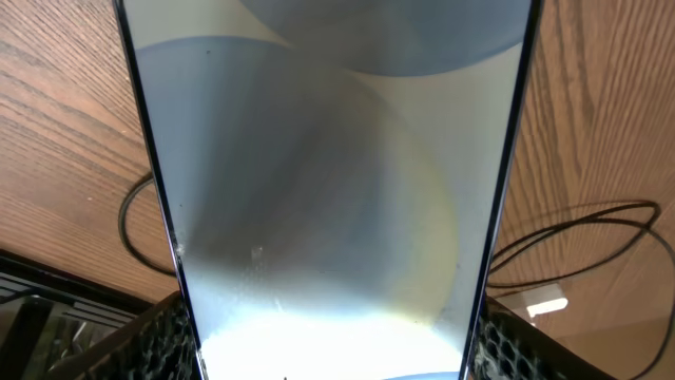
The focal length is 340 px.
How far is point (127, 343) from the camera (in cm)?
6.5
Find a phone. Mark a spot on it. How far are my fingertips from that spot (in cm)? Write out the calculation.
Where the fingertips would meet: at (335, 312), depth ≈ 9.5 cm
Phone: at (329, 107), depth ≈ 6.6 cm
Forward = object depth − fingertip depth = 6.6 − 9.5 = -2.9 cm
Right of the fingertips ≈ -0.1 cm
Down from the fingertips ≈ -5.0 cm
Distance = √(forward² + right² + down²) = √((-2.9)² + (-0.1)² + (-5.0)²) = 5.8 cm
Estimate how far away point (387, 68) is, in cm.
6.4
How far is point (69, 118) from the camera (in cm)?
20.4
